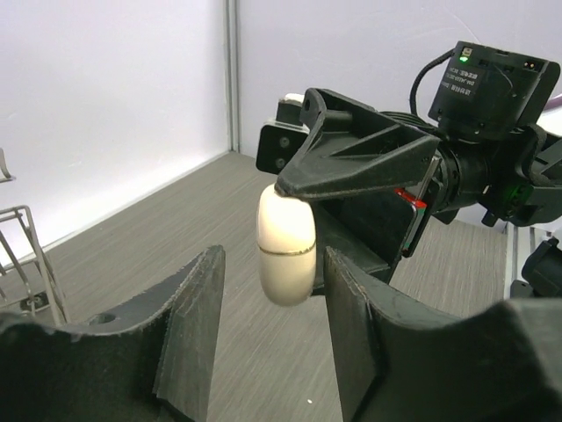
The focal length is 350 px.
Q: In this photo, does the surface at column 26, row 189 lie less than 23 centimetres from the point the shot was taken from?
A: No
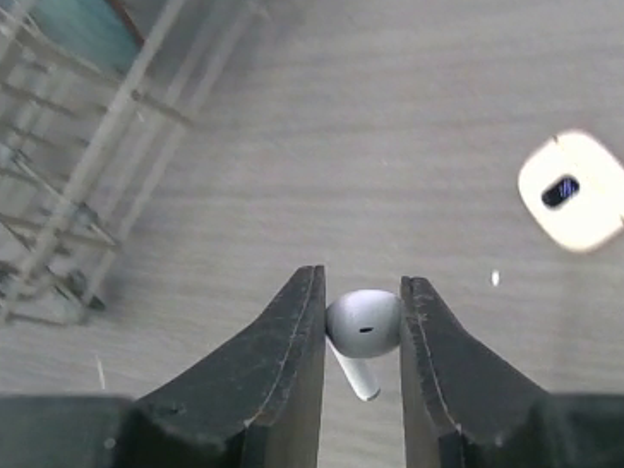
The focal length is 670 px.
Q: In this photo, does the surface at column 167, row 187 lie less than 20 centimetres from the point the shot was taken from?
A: No
